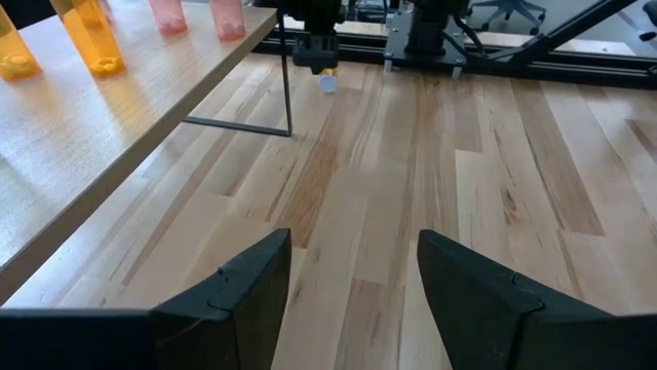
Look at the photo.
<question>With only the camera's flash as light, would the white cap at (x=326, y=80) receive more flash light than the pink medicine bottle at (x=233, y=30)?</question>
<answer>no</answer>
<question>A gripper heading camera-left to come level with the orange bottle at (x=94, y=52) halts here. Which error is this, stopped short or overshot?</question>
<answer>stopped short</answer>
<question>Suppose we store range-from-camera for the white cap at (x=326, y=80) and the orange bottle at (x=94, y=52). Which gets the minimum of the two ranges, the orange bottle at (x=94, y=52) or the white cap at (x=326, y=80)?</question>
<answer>the orange bottle</answer>
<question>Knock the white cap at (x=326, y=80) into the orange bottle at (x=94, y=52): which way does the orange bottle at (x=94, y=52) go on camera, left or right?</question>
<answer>left</answer>
